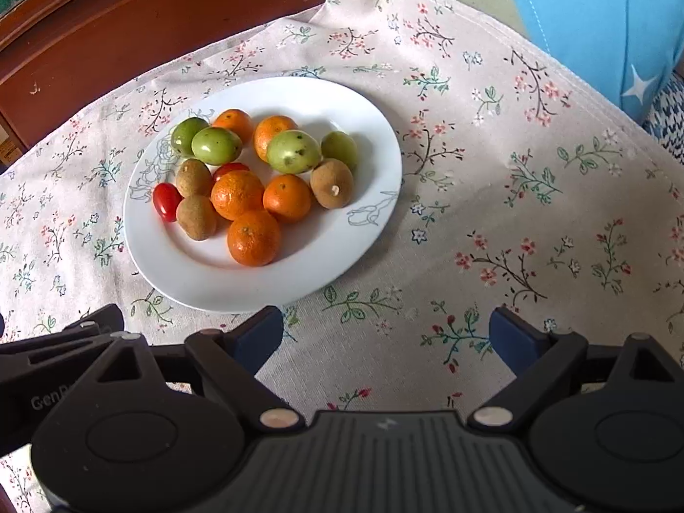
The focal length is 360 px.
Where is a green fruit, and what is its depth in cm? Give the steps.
Position in the image: (294, 152)
Endpoints: (293, 130), (293, 174)
Size in the image = 174 - 130 = 44 px
Physical size ≈ 2.6 cm
Depth = focal length · physical size / size in the image = 360 · 2.6 / 44 = 21.3 cm
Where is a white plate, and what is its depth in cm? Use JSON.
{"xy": [199, 276], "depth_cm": 19.8}
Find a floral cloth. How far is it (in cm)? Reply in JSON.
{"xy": [538, 203], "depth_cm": 24.1}
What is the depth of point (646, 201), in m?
0.184
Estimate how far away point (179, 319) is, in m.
0.193
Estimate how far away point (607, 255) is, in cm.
21.5
